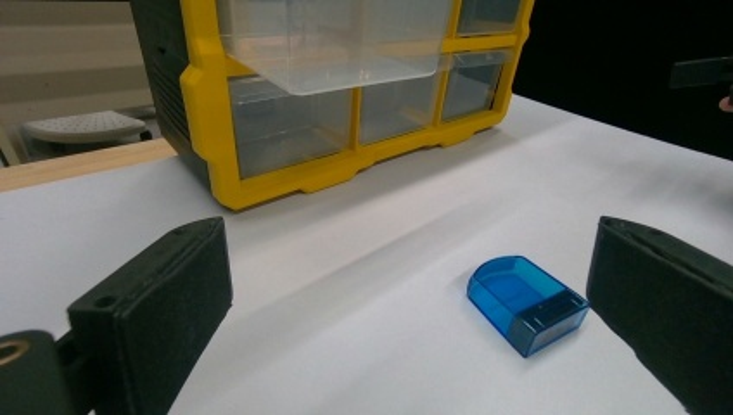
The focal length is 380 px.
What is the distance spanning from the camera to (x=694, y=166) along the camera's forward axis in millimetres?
458

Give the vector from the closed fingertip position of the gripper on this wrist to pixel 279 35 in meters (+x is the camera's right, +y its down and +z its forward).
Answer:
(-0.053, -0.092, 0.071)

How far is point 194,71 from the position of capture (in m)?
0.23

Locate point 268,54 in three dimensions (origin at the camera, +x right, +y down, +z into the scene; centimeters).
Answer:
(-5.2, -8.1, 19.7)

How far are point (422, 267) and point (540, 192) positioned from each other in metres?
0.18

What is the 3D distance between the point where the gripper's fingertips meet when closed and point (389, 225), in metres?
0.20

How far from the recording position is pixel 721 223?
0.35 metres

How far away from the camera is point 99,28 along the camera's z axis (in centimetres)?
111.4

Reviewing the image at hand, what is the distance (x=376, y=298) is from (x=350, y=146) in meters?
0.17

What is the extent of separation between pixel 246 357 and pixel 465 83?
38.0 cm

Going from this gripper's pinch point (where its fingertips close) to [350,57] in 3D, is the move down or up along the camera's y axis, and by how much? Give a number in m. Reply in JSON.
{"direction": "up", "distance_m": 0.090}

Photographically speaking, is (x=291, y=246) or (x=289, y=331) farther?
(x=291, y=246)

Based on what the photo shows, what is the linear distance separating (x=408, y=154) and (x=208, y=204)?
21.9cm

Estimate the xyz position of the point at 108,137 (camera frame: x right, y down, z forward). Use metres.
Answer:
(-1.061, -0.289, 1.527)

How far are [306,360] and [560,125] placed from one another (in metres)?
0.52

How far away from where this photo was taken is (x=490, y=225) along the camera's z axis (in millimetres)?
321

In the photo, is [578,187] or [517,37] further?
[517,37]

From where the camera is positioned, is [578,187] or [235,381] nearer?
[235,381]

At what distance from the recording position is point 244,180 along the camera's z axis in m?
0.30

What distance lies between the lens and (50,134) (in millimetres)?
1470

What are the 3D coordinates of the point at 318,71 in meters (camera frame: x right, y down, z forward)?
(-0.025, -0.072, 0.198)

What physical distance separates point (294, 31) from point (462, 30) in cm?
26.7

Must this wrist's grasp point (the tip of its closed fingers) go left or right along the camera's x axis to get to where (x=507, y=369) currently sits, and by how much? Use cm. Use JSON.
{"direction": "right", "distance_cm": 6.8}

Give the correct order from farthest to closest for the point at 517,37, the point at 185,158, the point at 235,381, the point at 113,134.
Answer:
the point at 113,134
the point at 517,37
the point at 185,158
the point at 235,381

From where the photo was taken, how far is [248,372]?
0.19m

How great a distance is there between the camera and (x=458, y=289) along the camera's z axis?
254 mm

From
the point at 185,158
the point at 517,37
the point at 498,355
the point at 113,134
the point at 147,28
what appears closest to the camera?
the point at 498,355
